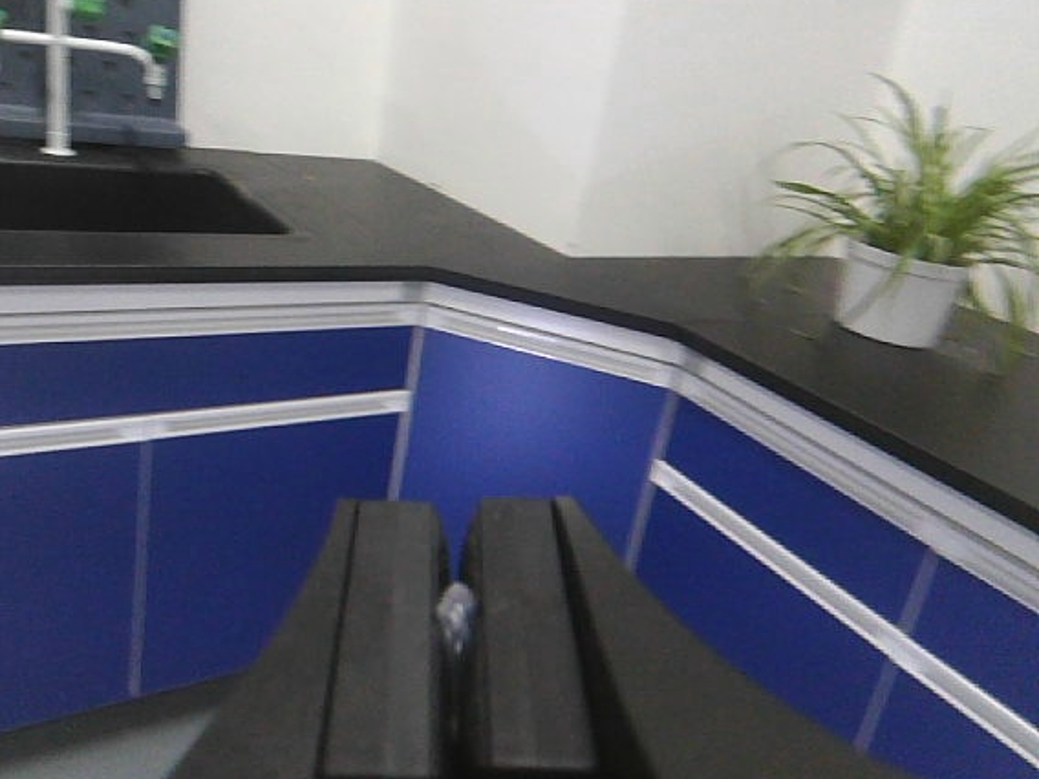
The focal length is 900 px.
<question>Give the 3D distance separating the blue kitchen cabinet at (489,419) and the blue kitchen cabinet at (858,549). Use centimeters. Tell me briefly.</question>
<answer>Around 51.9 centimeters.</answer>
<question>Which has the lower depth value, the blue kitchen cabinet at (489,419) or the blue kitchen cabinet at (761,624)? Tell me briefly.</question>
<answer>That's the blue kitchen cabinet at (761,624).</answer>
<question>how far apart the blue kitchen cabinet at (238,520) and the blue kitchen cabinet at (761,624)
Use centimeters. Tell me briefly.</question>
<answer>About 71.6 centimeters, straight-line.</answer>
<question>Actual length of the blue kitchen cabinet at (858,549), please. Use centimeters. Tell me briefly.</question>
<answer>About 34.8 centimeters, I think.</answer>
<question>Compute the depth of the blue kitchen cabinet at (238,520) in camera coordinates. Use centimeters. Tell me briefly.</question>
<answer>Approximately 128.7 centimeters.</answer>
